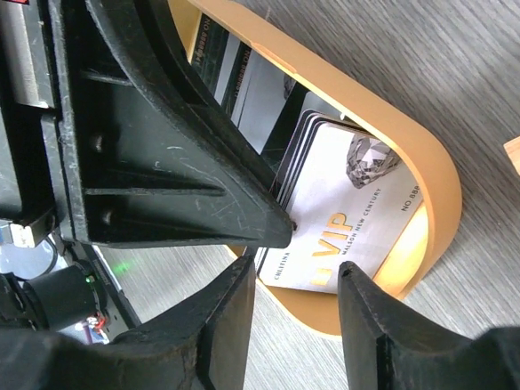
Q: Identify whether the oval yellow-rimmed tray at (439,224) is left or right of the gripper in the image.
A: Right
